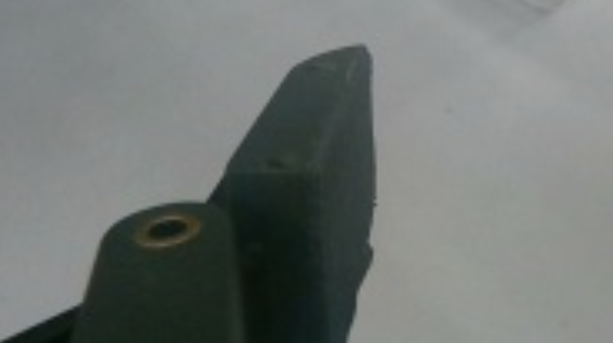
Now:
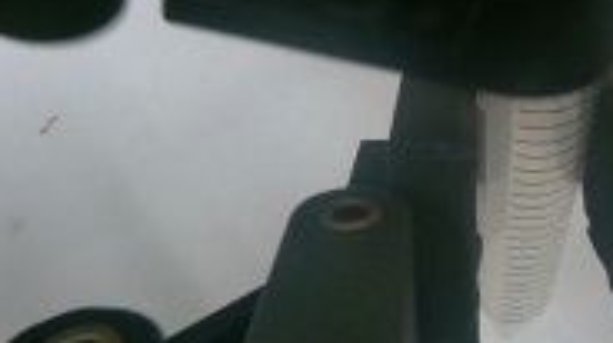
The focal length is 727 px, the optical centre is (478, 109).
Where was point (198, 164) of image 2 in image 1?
out of view
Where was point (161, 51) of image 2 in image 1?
out of view
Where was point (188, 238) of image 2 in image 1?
[58, 36]
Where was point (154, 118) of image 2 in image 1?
out of view
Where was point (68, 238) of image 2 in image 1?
out of view
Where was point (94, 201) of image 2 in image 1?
out of view
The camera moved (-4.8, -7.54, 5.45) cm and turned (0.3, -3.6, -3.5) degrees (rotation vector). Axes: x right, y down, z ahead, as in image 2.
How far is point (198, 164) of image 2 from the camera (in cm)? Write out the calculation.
Match in image 1: out of view, so can't triangulate
Estimated depth ≈ 24.3 cm
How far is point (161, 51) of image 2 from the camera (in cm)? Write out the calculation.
Match in image 1: out of view, so can't triangulate
Estimated depth ≈ 27.6 cm
